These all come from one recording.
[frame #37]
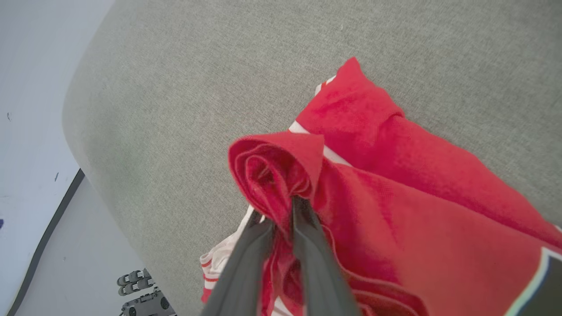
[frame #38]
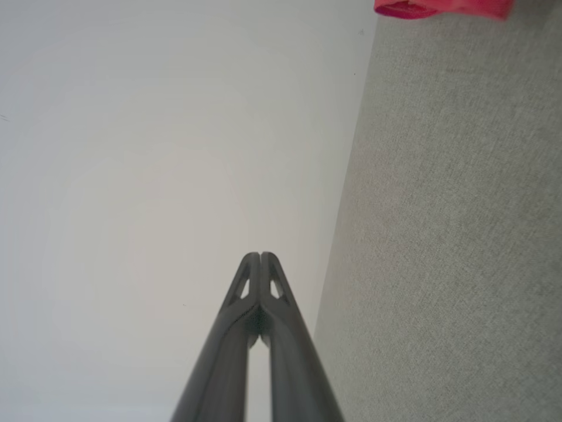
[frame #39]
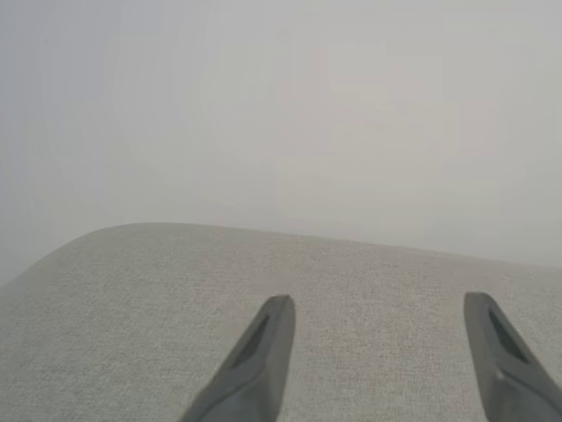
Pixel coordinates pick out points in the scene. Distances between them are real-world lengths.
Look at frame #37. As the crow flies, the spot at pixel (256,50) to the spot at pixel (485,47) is 168 millimetres.
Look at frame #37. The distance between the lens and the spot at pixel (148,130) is 232 millimetres.
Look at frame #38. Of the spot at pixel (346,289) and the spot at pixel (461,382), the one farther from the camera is the spot at pixel (346,289).
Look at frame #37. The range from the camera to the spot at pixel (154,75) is 242 millimetres.
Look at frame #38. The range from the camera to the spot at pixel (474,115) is 174 millimetres.
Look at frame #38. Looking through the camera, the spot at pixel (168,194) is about 604 millimetres away.
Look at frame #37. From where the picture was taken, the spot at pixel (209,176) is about 190 millimetres away.
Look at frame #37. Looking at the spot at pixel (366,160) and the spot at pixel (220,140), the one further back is the spot at pixel (220,140).
